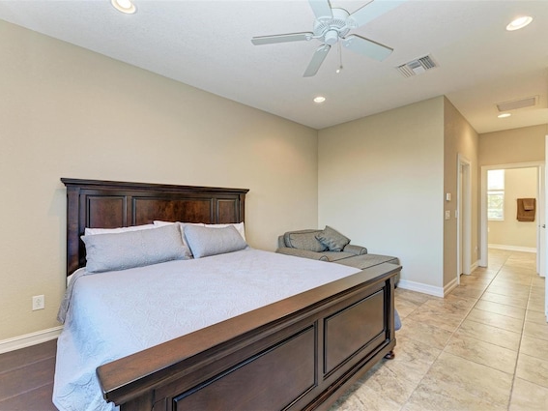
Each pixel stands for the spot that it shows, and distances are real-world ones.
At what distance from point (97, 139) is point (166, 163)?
72 centimetres

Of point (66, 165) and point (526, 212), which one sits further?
point (526, 212)

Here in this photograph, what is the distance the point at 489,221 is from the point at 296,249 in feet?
22.9

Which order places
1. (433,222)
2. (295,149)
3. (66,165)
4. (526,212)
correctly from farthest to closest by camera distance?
(526,212), (295,149), (433,222), (66,165)

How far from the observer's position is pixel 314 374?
153 cm

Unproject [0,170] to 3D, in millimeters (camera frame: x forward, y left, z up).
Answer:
(2166, 2268, 288)

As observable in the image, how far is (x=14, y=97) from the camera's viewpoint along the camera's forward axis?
7.32 feet

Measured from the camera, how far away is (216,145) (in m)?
3.65

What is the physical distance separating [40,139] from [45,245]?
947mm

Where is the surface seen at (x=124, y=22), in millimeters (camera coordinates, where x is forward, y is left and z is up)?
(2214, 1269, 1545)

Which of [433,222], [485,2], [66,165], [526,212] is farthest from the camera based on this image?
[526,212]

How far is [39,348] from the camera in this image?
225 centimetres

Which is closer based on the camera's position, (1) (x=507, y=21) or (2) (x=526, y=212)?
(1) (x=507, y=21)

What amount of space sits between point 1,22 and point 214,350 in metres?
3.17

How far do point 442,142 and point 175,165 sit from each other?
360 centimetres

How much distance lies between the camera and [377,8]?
1.52m

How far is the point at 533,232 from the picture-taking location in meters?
6.96

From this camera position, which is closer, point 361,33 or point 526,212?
point 361,33

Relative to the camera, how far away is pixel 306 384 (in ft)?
4.86

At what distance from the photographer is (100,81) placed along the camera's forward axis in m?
2.67

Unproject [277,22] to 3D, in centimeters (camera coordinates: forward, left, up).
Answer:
(219, -3, 153)

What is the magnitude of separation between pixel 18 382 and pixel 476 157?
737cm

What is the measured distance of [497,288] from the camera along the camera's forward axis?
4028 millimetres
